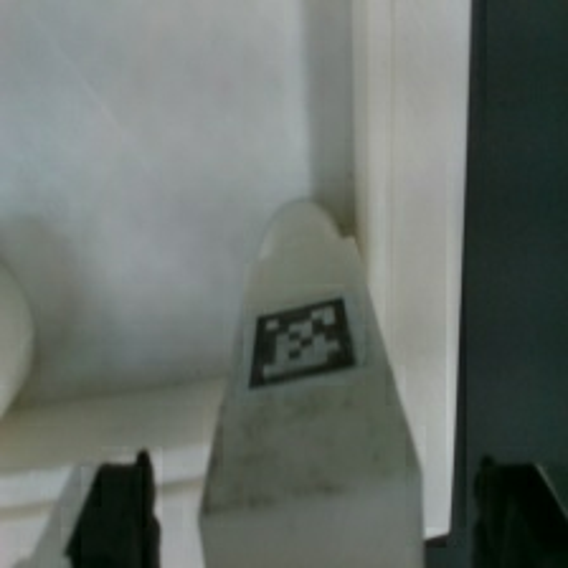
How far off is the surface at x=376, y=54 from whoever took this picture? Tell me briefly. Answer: It's about 0.106 m away.
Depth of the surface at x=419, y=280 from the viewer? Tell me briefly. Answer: It's about 0.119 m away.
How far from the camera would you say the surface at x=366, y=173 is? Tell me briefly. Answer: I'd estimate 0.114 m.
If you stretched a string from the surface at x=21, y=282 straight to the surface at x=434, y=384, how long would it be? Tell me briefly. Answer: Around 0.143 m, point to point.
